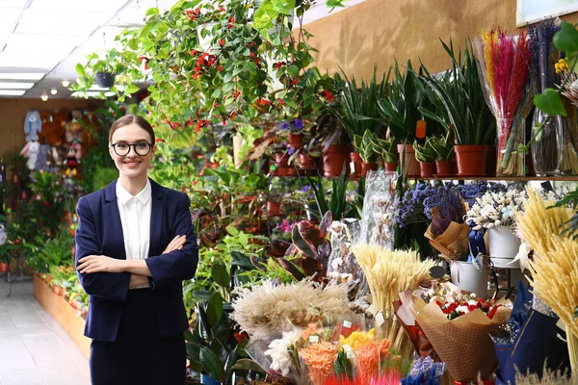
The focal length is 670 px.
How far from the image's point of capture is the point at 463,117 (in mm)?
2812

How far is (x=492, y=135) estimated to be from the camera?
9.21 feet

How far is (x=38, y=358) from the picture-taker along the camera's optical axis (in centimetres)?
594

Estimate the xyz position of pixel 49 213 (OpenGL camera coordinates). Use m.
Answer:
(-3.80, -0.33, -10.63)

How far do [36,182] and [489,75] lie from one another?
391 inches

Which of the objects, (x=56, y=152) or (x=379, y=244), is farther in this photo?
(x=56, y=152)

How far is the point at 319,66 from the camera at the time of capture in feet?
16.2

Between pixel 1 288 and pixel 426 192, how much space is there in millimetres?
8823

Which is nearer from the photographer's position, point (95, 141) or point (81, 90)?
point (81, 90)

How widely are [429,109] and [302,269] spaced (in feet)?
3.08

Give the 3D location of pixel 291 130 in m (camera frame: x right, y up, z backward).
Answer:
(0.01, 0.37, -4.01)

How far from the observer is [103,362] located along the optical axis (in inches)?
97.7

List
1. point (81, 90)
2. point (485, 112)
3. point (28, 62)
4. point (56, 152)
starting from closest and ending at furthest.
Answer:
point (485, 112) < point (81, 90) < point (28, 62) < point (56, 152)

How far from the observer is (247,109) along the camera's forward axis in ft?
11.7

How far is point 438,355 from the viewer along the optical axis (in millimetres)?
1955

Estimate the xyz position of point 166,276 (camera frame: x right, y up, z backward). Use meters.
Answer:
(-0.44, -0.31, -2.43)

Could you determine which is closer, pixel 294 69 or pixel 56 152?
pixel 294 69

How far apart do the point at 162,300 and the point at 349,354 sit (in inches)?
33.1

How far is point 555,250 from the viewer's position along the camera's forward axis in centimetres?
169

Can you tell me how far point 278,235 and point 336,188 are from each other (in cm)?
78

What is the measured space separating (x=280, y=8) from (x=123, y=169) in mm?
946

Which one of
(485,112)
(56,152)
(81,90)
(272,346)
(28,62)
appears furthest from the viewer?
(56,152)

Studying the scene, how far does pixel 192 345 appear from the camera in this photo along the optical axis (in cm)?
300
